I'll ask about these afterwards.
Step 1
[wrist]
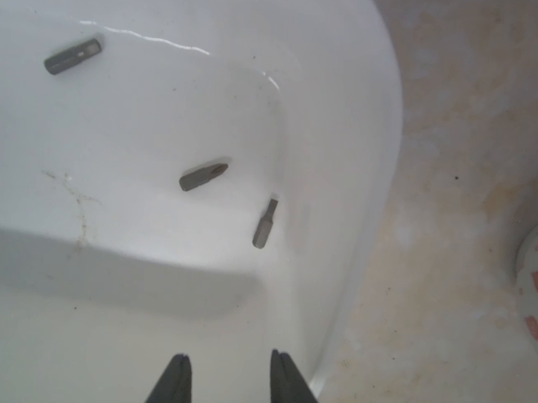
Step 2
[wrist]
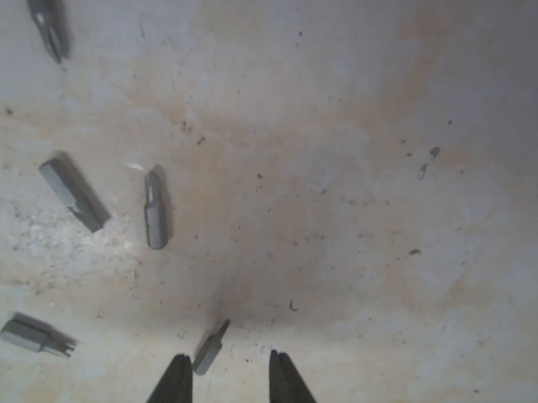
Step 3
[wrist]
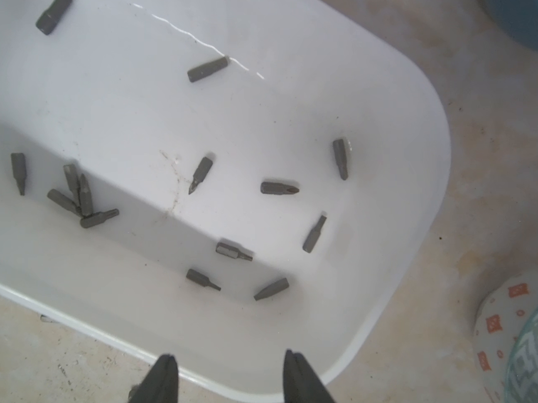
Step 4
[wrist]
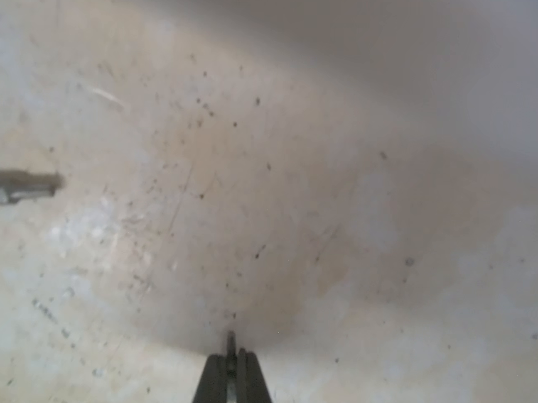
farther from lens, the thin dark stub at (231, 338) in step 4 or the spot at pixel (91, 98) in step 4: thin dark stub at (231, 338) in step 4
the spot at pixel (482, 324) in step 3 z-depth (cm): 19.5
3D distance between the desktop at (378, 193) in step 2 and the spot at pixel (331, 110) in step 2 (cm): 3.4
